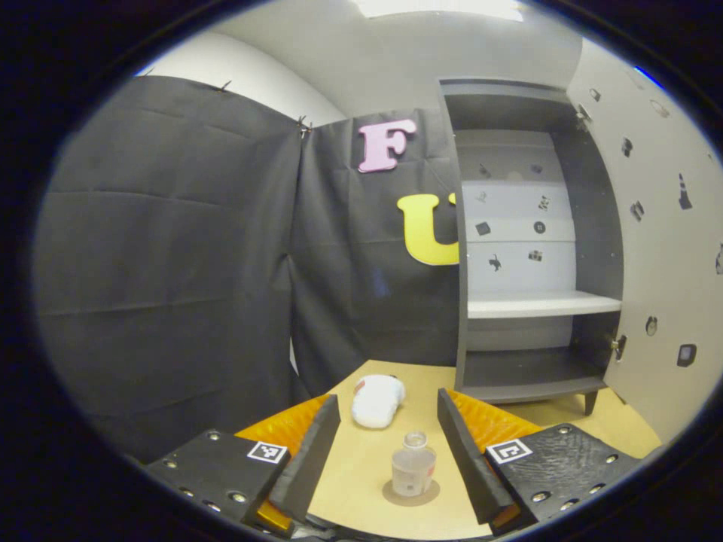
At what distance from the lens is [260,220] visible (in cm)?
98.2

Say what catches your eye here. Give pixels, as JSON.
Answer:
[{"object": "coaster", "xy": [412, 500]}]

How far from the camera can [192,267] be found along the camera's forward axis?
70.1 centimetres

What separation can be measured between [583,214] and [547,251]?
176 millimetres

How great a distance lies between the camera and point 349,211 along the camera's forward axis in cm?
105.0

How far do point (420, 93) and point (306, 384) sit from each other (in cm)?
319.1

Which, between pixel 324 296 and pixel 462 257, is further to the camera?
pixel 324 296

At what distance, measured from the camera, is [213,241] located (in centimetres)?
78.4

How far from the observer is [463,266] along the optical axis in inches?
15.01

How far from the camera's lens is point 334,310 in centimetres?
105.4

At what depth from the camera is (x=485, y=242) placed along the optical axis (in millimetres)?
639

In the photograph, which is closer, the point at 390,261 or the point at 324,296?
the point at 390,261

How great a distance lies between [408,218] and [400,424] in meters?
0.817

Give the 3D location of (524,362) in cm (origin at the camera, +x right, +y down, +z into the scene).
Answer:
(41.7, 27.3, 47.9)

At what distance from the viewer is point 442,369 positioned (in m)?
0.800

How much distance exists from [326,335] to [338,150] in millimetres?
1051

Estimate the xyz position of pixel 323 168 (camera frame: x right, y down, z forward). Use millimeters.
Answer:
(-209, -601, 1136)

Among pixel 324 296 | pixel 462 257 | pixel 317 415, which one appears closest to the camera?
pixel 317 415
